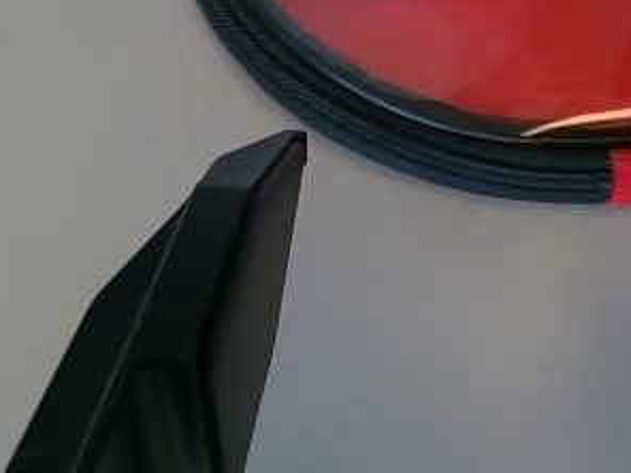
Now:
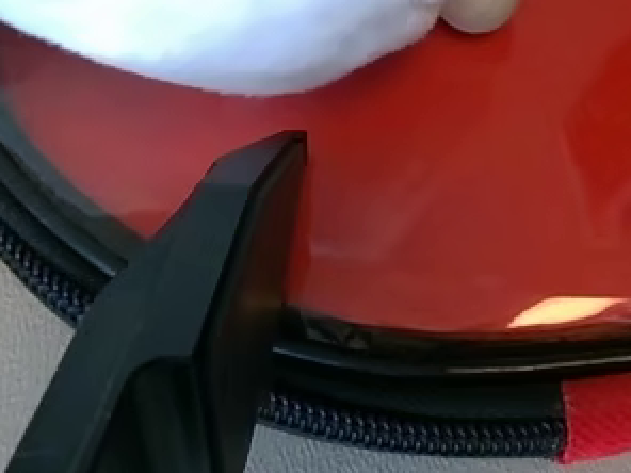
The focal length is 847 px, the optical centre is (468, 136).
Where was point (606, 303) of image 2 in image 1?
out of view
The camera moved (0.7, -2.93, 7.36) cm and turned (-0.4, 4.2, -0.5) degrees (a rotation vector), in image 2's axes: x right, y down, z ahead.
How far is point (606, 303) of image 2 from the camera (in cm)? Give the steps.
Match in image 1: out of view, so can't triangulate
Depth by eye ≈ 12.8 cm
